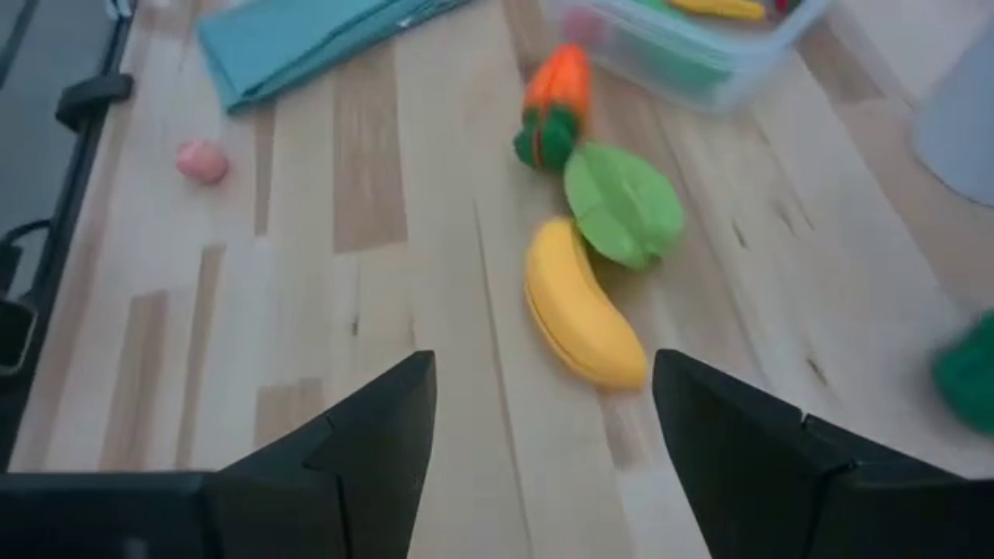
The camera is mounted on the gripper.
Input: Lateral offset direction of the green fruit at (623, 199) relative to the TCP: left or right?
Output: Right
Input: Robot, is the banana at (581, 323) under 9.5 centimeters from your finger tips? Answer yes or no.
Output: No
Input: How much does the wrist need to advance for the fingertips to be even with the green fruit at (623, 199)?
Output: 15.2 centimeters
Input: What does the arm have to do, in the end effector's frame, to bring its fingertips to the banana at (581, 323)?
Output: Right: 2.6 centimeters, then down: 4.3 centimeters, then forward: 11.4 centimeters
